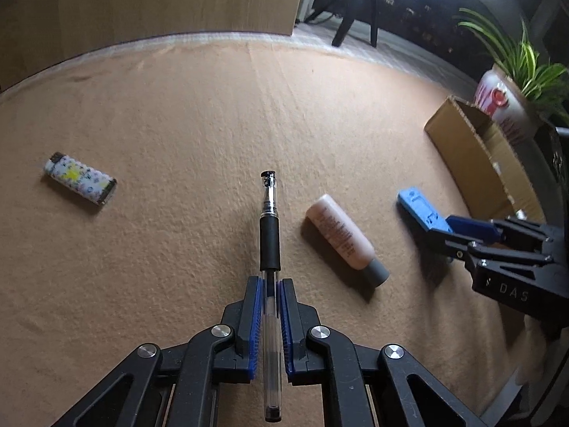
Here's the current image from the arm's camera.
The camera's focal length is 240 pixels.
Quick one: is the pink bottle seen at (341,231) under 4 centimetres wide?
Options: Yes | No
Yes
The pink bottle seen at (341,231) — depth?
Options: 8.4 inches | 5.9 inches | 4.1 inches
5.9 inches
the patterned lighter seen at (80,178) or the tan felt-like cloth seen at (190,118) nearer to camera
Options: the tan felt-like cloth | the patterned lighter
the patterned lighter
